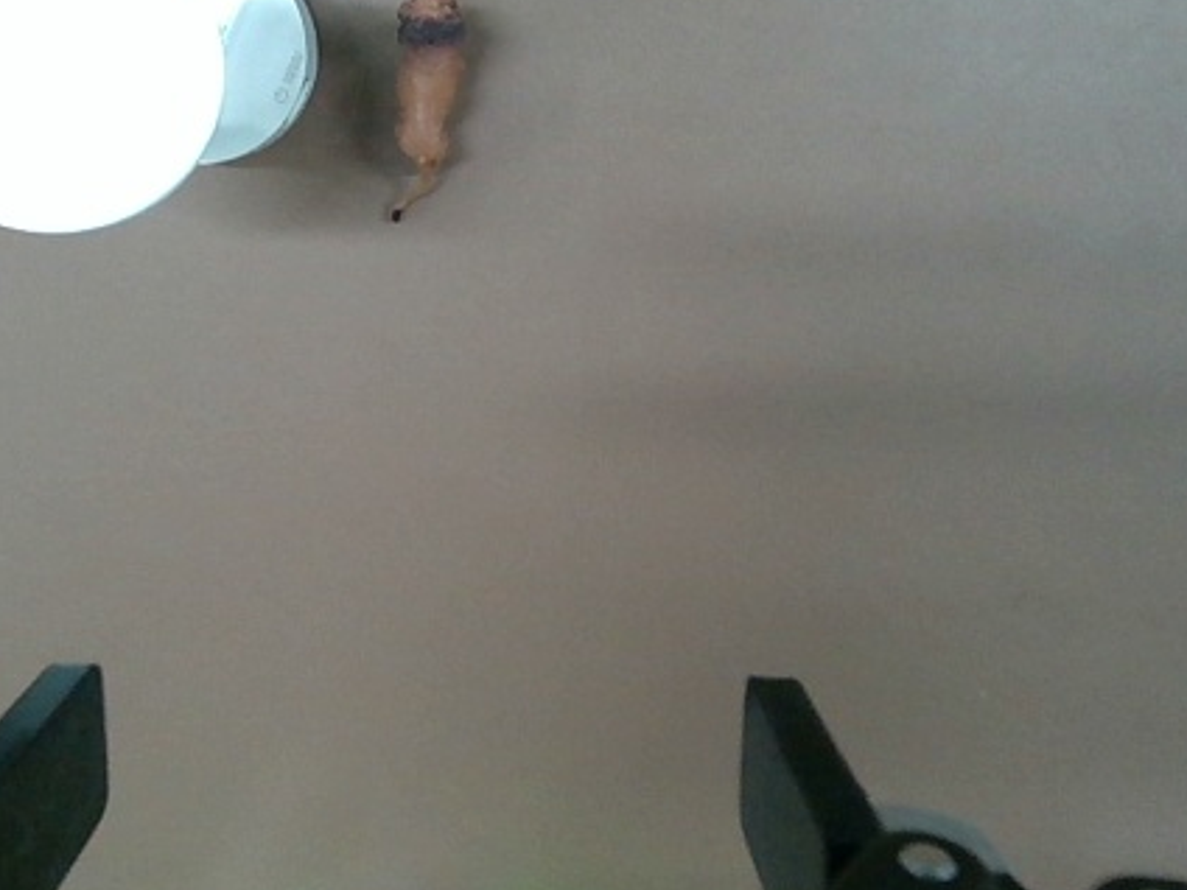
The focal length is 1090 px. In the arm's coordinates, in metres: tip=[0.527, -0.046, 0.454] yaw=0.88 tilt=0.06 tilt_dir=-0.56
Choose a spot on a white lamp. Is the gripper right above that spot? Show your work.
White lamp: pixel (71, 57)
Going straight down, the gripper lands at: (468, 315)
Error right in the picture ≈ -0.130 m
Error up in the picture ≈ 0.125 m
Picture right, in the arm's axes = (cos(yaw), sin(yaw)) = (cos(0.88), sin(0.88)) = (0.637, 0.771)
Picture up, in the arm's axes = (-sin(yaw), cos(yaw)) = (-0.771, 0.637)
Move = error right × picture right + error up × picture up = -0.130 × (0.637, 0.771) + 0.125 × (-0.771, 0.637) = (-0.179, -0.021) m
Goal = tip + move = (0.527, -0.046) + (-0.179, -0.021) = (0.348, -0.067) m
Distance to move = √((-0.179)² + (-0.021)²) = 0.180 m
Lined up (within 0.02 m)? 0.180 ≥ 0.02, so no
